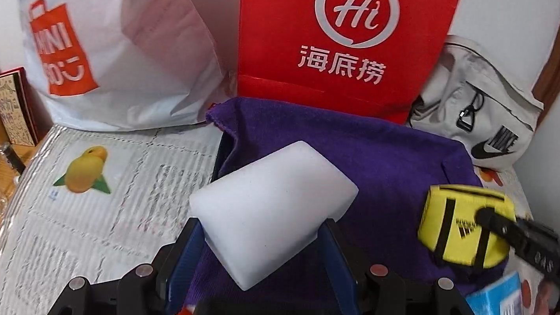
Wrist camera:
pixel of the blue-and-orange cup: No blue-and-orange cup in this image.
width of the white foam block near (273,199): 0.05 meters.
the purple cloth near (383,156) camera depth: 0.27 meters.
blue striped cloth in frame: Nope.
